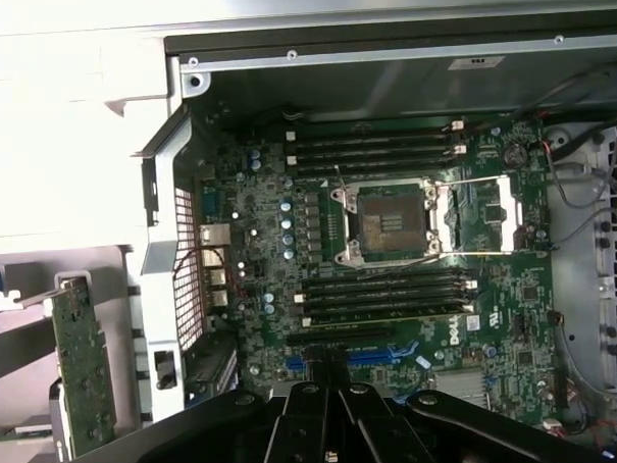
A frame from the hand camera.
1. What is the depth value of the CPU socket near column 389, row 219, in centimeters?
35.3
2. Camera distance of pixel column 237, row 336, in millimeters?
348
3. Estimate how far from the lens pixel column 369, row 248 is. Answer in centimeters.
35.2
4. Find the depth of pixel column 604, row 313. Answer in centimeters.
37.7
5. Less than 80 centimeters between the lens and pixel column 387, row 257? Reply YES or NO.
YES
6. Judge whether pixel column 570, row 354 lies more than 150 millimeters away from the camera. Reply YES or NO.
YES
